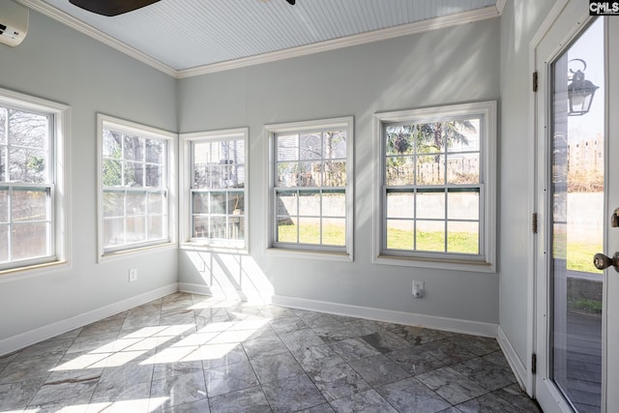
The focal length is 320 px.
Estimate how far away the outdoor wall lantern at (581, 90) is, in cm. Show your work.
Opposite edges: (581, 58), (579, 115)
Actual size ≈ 26.9 cm
Apparent size = sqrt((581 - 579)^2 + (115 - 58)^2) = 57 px
Distance = focal length * actual size / apparent size = 320 * 26.9 / 57 = 151.0 cm
